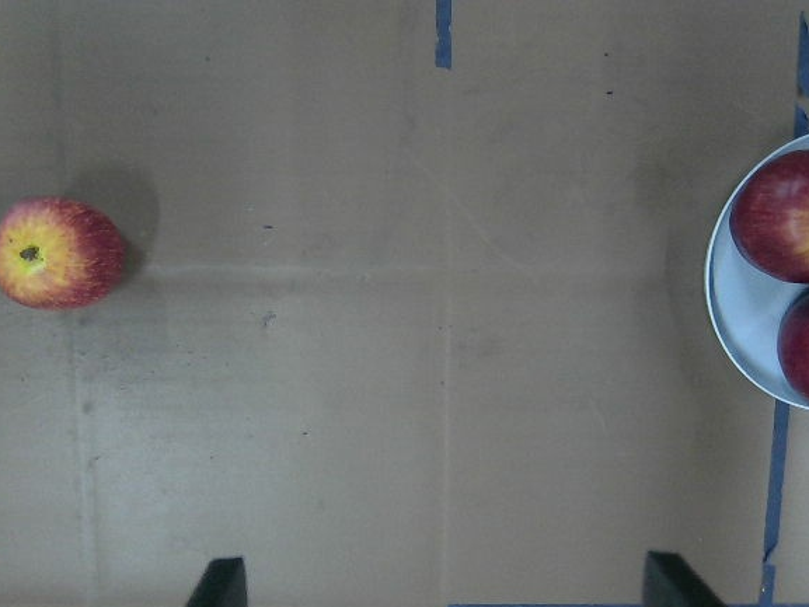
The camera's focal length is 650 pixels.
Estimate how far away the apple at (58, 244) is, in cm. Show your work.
Real span ≈ 6.4 cm
Edge pixels: (58, 198), (58, 309)
Span in the image = 309 - 198 = 111 px
Distance = focal length × real span / span in the image = 650 × 6.4 / 111 = 37.5 cm
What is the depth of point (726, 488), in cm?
45.0
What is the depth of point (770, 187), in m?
0.368
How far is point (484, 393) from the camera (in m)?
0.440
